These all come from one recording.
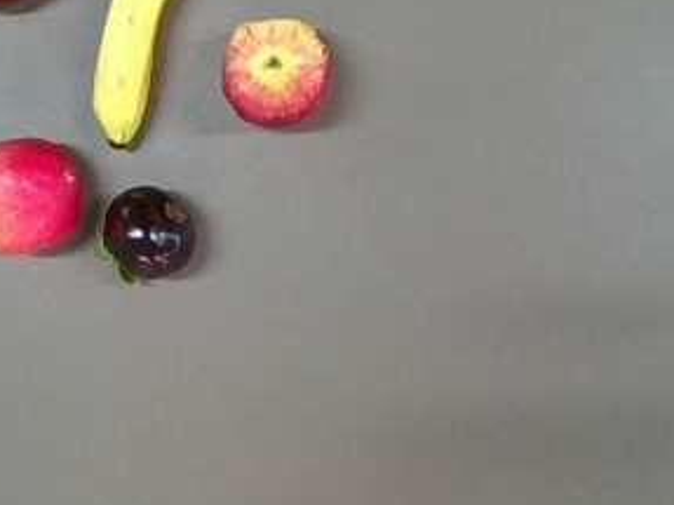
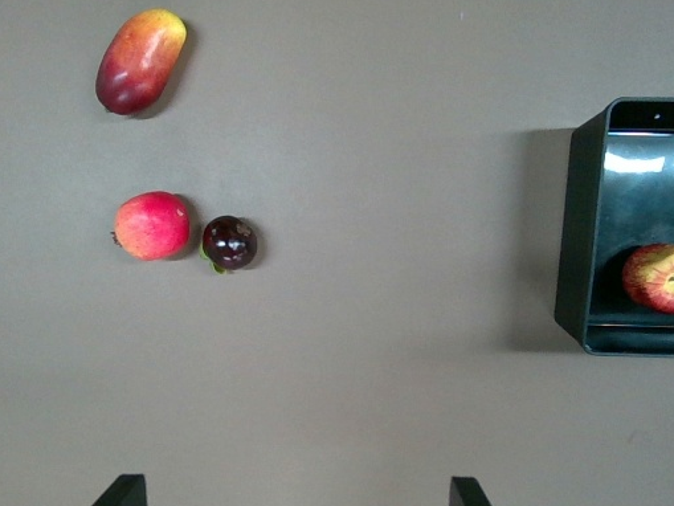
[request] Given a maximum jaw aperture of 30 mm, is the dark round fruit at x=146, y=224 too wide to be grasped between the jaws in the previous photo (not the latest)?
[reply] Yes.
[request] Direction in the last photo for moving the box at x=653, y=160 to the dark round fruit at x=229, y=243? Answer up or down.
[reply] Down.
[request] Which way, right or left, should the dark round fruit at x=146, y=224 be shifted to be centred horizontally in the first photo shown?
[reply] Right.
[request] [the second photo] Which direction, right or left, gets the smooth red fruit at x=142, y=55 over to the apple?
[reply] Right.
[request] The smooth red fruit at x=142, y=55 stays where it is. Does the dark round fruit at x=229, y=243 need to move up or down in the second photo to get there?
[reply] Up.
